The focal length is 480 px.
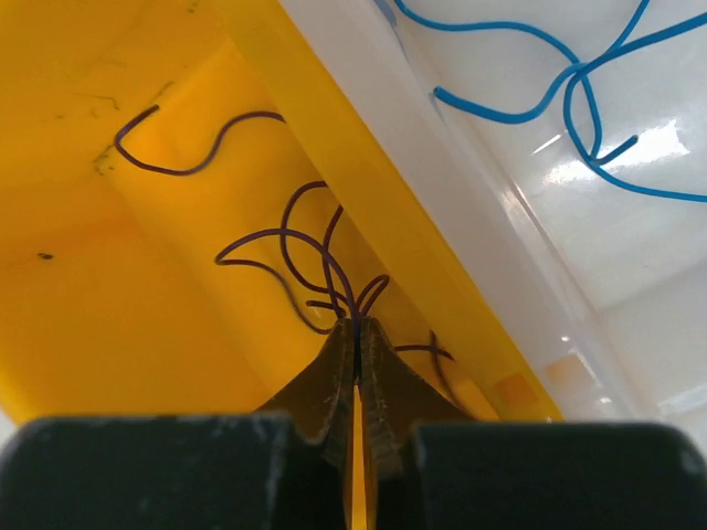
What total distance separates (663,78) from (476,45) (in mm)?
53

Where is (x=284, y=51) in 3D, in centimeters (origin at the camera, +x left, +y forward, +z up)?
(1.2, 7.7, 3.5)

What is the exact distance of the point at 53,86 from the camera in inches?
4.67

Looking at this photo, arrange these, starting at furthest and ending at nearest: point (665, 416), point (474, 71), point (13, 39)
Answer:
1. point (665, 416)
2. point (474, 71)
3. point (13, 39)

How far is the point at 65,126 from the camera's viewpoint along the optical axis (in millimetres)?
139

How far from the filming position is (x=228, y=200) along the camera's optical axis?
17.4cm

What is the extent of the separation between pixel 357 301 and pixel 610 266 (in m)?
0.085

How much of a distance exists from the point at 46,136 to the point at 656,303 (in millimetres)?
192

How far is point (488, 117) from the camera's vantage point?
5.66 inches

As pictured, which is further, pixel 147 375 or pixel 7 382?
pixel 147 375

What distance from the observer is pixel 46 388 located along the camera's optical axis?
0.411 ft

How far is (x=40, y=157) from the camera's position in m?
0.143

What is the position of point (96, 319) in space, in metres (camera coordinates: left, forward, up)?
(0.079, 0.146, -0.017)

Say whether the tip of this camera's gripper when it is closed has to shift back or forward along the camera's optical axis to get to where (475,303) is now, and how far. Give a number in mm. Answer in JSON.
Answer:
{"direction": "back", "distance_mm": 69}

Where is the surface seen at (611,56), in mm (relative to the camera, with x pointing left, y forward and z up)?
(-73, 133, 59)

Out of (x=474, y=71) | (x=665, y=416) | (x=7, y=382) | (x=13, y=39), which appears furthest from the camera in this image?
(x=665, y=416)

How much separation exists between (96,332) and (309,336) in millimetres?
72

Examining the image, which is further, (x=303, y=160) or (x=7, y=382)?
(x=303, y=160)

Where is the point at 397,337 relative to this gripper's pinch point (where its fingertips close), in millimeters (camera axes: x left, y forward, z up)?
(-16, 22, -9)

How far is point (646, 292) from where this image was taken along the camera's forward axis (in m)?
0.149

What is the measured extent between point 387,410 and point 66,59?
0.109 meters

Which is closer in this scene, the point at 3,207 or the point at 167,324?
the point at 3,207

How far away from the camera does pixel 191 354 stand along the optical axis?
167 millimetres

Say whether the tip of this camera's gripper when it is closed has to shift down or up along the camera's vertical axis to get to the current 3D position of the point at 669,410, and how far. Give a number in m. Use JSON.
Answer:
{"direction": "down", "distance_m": 0.033}

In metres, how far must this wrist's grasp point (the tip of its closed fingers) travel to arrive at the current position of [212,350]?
0.060

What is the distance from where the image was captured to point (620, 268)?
0.148 meters

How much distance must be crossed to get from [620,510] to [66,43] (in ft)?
0.430
